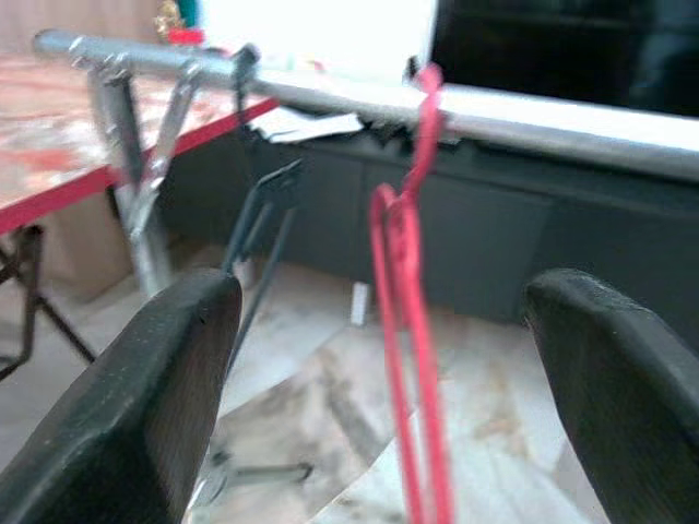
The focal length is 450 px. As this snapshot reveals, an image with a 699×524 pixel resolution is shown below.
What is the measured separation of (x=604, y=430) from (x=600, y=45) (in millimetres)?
1048

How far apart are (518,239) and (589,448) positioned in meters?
0.856

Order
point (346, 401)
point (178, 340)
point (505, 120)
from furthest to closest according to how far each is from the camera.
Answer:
point (346, 401) > point (505, 120) > point (178, 340)

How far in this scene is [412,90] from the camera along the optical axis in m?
0.230

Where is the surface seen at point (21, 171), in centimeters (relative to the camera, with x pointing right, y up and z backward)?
(-30.5, 8.3, -40.6)

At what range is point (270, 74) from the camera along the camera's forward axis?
0.870 feet

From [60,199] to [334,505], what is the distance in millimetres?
743

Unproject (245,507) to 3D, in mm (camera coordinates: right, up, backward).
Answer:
(-208, -469, -852)

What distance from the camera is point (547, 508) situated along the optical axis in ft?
2.897

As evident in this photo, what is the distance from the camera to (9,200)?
0.360 meters

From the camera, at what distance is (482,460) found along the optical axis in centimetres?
95.5

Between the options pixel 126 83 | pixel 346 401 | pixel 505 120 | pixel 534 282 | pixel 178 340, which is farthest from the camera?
pixel 346 401

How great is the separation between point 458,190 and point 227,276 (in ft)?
2.696

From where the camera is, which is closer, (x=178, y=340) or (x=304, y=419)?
(x=178, y=340)

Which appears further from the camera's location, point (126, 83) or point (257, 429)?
point (257, 429)

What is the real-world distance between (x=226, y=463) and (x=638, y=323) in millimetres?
688

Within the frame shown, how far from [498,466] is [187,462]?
101.9 centimetres

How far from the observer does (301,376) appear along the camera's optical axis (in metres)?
1.113

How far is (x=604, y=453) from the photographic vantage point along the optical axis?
0.245ft

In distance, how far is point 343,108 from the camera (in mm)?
253

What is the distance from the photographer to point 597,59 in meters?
0.908

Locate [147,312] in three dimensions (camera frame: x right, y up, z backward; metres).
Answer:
(-0.035, -0.008, -0.075)

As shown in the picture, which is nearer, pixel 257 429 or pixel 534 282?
pixel 534 282
